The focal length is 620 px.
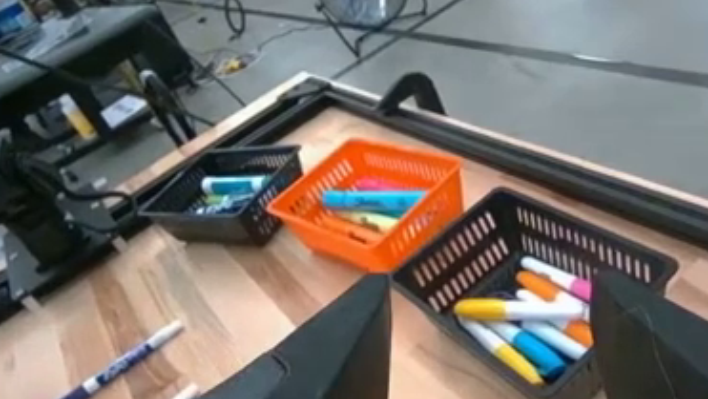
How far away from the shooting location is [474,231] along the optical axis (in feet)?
1.447

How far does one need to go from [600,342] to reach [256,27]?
471.4 cm

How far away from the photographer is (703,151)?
1701 millimetres

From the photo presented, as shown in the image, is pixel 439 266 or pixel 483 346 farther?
pixel 439 266

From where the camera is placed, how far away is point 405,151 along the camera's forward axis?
21.46 inches

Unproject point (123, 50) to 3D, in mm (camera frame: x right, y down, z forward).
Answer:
(-417, -273, 1184)

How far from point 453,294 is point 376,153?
7.34 inches

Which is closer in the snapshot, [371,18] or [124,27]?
[124,27]

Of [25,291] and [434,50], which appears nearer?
[25,291]

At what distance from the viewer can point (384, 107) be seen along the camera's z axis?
0.708m

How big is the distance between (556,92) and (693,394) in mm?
2397

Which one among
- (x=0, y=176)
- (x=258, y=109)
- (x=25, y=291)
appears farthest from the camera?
(x=258, y=109)

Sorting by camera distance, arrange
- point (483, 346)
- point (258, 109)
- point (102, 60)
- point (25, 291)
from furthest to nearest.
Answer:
point (102, 60) > point (258, 109) > point (25, 291) > point (483, 346)

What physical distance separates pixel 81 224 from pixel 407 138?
0.389 meters

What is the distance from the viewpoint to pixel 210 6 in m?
5.174

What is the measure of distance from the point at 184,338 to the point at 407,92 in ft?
1.169

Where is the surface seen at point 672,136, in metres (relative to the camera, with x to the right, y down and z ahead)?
(0.992, -0.195, 1.813)

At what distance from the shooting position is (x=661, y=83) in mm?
2073

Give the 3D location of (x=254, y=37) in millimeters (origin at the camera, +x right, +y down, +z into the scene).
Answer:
(-672, -1127, 4389)

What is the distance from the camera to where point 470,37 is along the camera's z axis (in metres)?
3.052

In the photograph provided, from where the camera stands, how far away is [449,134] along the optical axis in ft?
2.056

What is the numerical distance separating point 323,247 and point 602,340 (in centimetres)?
45.0

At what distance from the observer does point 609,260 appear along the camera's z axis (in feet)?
1.210
